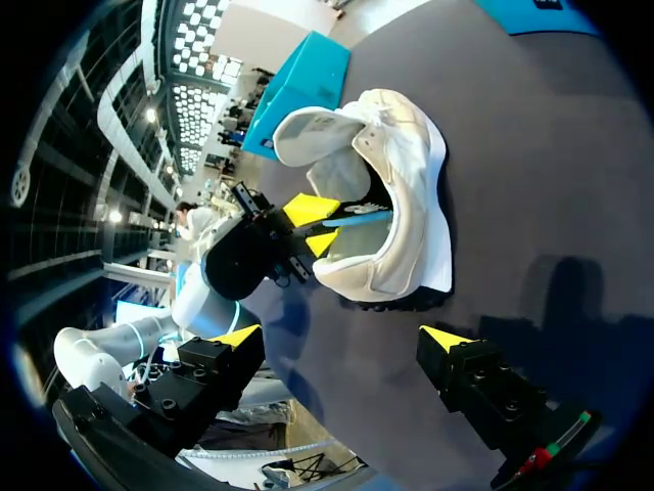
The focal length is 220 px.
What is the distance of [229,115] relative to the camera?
5085mm

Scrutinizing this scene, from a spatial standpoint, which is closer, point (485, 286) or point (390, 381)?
point (485, 286)

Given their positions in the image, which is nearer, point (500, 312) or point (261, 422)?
point (500, 312)

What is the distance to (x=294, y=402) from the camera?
1825 millimetres

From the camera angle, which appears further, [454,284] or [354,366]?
[354,366]

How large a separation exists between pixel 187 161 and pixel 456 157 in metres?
8.73

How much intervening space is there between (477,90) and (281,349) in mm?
601

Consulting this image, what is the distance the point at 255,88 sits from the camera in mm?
5024

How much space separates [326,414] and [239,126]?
7161 mm

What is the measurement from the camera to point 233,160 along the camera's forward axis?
5986mm

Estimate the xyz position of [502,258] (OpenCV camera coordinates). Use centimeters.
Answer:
(14.2, 0.6, 15.2)

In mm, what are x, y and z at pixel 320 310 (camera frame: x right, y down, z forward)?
(-35, 100, 354)

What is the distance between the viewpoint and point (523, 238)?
13.6cm

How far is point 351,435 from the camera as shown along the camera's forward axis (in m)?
0.24

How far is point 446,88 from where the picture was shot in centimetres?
20.6

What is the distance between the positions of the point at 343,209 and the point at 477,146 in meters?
0.16

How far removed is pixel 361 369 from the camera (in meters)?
0.26
